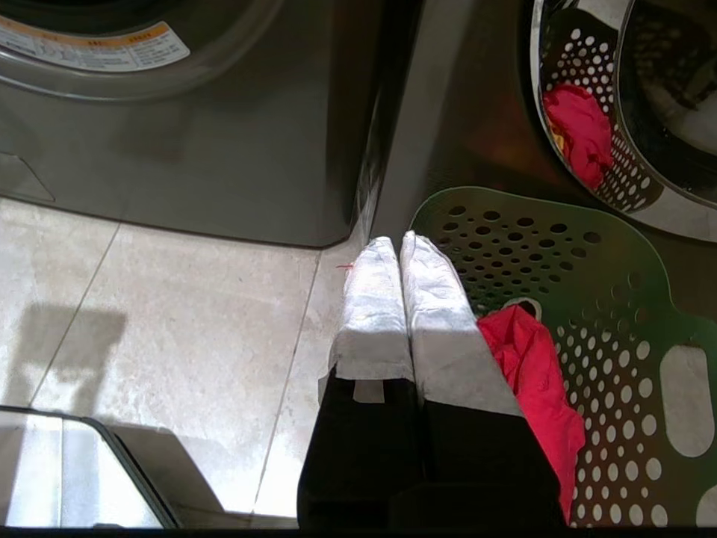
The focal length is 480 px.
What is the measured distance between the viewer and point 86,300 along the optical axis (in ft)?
2.392

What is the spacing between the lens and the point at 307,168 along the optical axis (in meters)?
0.614

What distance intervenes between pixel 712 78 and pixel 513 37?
0.163 metres

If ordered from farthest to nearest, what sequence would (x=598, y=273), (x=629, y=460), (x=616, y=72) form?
(x=598, y=273)
(x=629, y=460)
(x=616, y=72)

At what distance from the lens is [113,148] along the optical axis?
2.012 feet

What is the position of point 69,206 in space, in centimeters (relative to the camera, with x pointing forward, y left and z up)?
(76.3, 46.2, 9.9)

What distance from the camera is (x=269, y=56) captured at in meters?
0.467

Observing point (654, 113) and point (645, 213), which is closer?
point (654, 113)

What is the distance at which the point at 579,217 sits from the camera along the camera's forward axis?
1.723ft

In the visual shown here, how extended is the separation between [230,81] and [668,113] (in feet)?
1.362

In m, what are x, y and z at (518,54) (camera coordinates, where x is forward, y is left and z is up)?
(0.395, -0.131, 0.176)

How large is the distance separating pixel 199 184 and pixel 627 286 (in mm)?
550

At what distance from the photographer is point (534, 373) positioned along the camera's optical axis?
538 millimetres

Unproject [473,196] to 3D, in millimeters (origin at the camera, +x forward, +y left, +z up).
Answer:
(518, -123, 78)

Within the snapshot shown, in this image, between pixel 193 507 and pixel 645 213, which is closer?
pixel 645 213

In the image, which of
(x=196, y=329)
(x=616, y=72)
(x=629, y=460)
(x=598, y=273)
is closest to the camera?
(x=616, y=72)

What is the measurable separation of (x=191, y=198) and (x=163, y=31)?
25.2cm

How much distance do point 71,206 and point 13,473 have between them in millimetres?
475

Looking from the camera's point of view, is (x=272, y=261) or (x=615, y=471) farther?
(x=272, y=261)

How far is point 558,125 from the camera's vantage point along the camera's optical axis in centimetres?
45.0

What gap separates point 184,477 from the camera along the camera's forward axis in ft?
2.079

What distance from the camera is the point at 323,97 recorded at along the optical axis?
20.05 inches

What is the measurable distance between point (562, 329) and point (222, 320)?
491 mm
